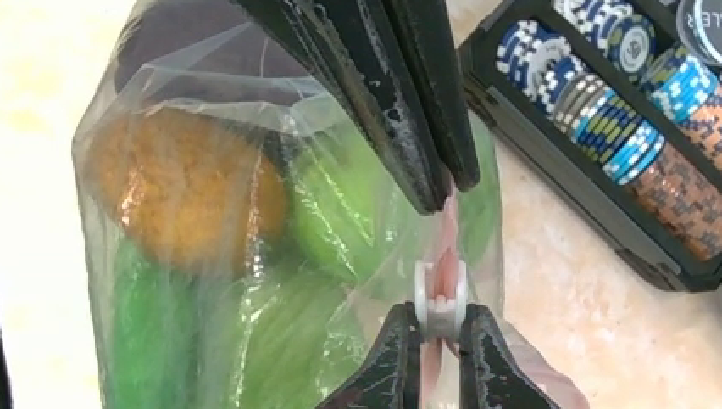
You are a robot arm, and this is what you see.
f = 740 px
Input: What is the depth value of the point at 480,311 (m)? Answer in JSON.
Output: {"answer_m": 0.133}
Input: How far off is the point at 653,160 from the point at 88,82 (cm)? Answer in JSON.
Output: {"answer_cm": 31.7}
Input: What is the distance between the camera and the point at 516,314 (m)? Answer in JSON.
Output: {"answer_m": 0.447}
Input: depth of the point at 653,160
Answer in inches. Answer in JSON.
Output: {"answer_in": 15.7}
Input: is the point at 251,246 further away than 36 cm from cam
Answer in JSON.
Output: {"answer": false}
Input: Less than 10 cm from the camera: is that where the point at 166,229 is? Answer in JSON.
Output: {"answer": false}
